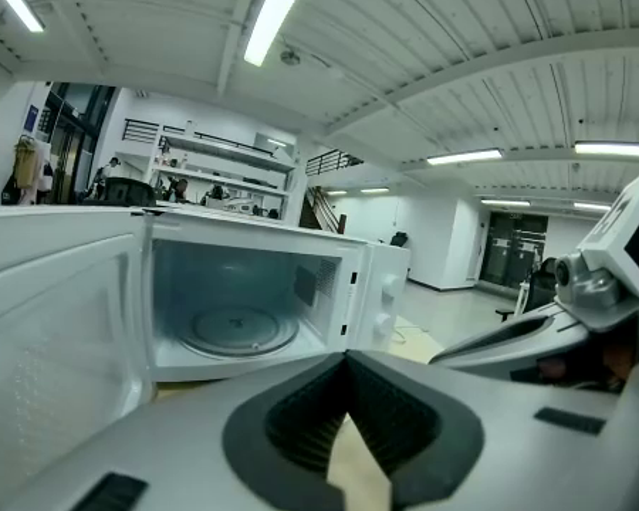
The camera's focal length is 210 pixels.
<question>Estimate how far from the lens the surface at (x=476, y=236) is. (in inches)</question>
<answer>182.3 in</answer>
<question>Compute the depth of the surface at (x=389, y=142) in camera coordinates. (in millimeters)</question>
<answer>3559 mm</answer>
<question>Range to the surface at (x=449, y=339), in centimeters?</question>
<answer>230.4 cm</answer>
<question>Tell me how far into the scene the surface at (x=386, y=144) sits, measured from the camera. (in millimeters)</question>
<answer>3647 mm</answer>
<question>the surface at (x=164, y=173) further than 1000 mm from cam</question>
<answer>Yes</answer>
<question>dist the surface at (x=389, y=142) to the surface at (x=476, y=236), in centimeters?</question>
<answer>334.4 cm</answer>
